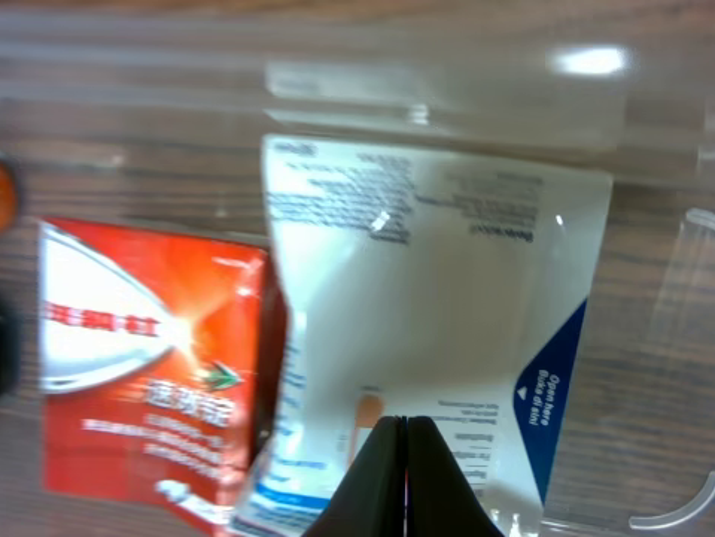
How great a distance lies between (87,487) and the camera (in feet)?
0.501

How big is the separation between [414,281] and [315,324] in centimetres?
2.7

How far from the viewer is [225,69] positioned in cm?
16.4

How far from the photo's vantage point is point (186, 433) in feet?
0.454

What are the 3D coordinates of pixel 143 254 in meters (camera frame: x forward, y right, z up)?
(0.135, -0.057, 0.004)

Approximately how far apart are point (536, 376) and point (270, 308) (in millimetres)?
72

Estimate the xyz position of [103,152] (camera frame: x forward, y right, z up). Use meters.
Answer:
(0.181, -0.091, 0.041)

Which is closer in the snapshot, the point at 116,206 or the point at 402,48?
the point at 402,48

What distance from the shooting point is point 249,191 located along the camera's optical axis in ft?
0.549

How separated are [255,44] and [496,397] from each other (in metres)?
0.132

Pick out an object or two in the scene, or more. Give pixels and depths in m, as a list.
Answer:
- white pouch (431, 284): 0.117 m
- red box (149, 360): 0.139 m

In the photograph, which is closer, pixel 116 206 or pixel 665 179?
pixel 665 179

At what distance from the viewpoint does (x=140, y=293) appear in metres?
0.136

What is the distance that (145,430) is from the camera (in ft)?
0.470

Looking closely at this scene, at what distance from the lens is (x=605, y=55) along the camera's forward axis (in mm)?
132

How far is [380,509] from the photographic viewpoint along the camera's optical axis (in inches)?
2.37

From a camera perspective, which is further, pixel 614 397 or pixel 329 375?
pixel 614 397

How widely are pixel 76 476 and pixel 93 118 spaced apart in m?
0.120
